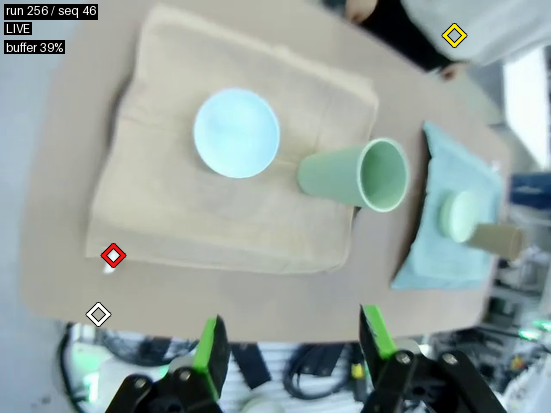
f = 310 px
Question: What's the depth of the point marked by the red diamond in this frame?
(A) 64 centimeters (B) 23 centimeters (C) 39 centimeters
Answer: C

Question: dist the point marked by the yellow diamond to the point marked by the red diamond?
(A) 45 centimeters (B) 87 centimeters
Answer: B

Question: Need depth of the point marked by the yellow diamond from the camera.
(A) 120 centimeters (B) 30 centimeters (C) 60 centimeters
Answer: C

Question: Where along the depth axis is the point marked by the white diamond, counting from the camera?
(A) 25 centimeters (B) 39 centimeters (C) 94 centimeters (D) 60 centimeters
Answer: B

